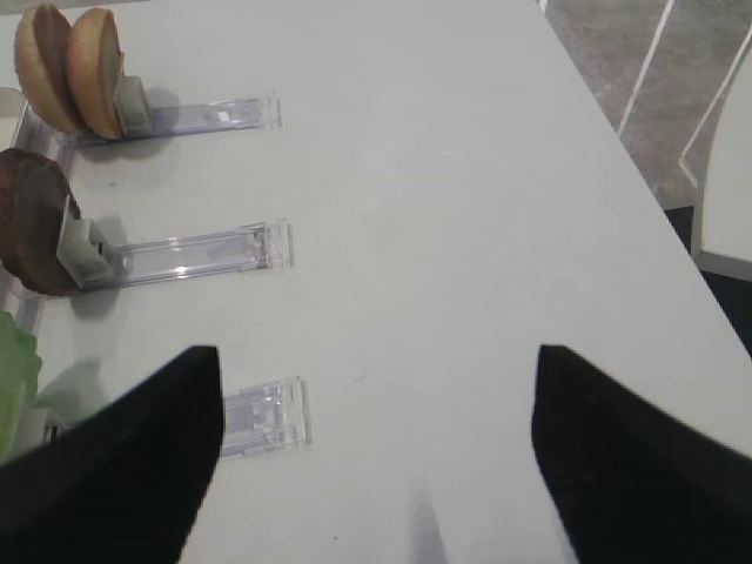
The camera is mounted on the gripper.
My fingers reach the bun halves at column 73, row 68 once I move 0.213 meters left, 0.046 meters up and 0.326 meters forward.
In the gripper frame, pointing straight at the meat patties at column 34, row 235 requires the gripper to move down.
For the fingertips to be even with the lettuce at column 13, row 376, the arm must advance 0.133 meters.
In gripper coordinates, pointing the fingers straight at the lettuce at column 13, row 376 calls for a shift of 0.173 meters left and 0.083 meters down.
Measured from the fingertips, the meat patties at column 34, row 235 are 0.287 meters away.
